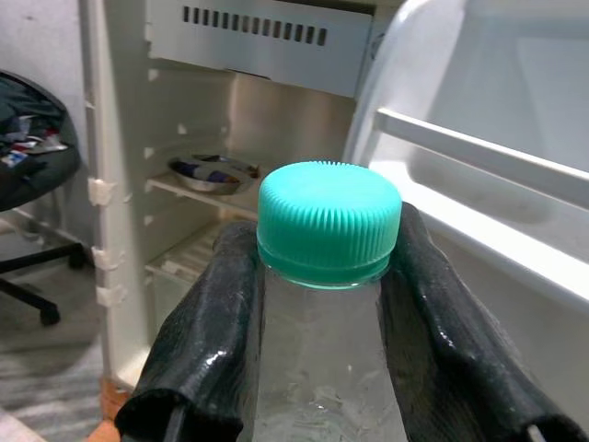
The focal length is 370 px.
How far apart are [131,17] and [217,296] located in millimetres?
579

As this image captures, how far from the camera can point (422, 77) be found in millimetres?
254

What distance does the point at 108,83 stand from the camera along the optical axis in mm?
517

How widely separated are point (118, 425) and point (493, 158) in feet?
0.70

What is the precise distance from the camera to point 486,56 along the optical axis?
25.0 centimetres

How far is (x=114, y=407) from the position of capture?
815mm

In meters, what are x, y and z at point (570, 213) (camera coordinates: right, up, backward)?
(0.141, 0.001, -0.184)

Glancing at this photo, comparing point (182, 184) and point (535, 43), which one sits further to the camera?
point (182, 184)

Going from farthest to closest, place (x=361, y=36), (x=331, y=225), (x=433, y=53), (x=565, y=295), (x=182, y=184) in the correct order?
1. (x=182, y=184)
2. (x=361, y=36)
3. (x=433, y=53)
4. (x=565, y=295)
5. (x=331, y=225)

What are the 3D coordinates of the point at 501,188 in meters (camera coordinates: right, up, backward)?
(0.123, 0.016, -0.215)

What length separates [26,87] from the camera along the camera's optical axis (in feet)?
3.62

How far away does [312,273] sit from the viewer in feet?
0.23

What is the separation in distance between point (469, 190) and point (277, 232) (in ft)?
0.66

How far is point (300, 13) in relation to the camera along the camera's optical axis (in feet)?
1.50

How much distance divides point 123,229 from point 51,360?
647 mm

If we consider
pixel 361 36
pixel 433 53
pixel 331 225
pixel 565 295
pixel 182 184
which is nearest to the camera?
pixel 331 225

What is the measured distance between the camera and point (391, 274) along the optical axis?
7.4 centimetres

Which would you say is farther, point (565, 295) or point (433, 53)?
point (433, 53)

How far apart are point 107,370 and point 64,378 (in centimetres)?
34.2

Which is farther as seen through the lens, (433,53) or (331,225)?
(433,53)

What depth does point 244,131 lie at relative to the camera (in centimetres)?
83.3

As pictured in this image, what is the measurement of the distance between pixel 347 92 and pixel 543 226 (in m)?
0.32

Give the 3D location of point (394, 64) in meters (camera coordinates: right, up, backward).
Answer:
(0.069, 0.101, -0.247)
